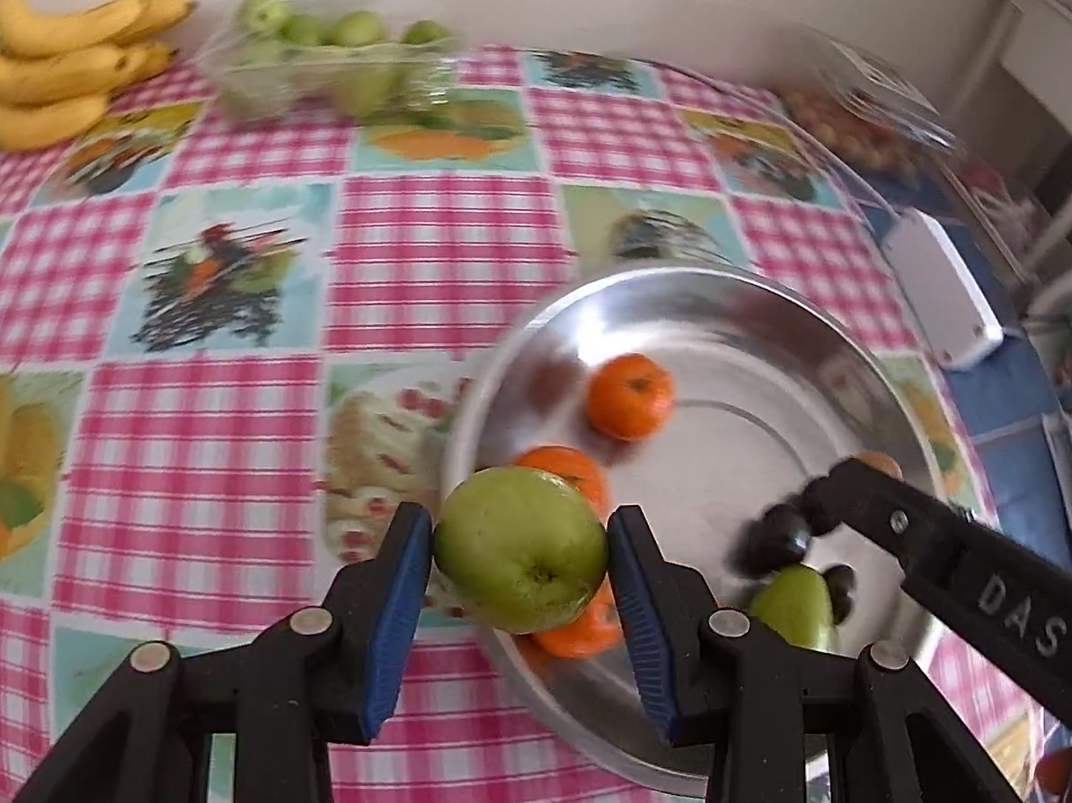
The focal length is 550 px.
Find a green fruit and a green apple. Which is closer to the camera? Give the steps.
Green fruit: pixel (795, 604), depth ≈ 17.7 cm
Green apple: pixel (520, 548), depth ≈ 10.4 cm
Comparison: 10.4 < 17.7
Answer: green apple
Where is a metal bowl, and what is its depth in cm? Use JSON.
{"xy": [780, 393], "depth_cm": 26.2}
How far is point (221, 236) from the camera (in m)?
0.271
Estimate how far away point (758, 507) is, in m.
0.230
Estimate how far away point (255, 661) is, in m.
0.061
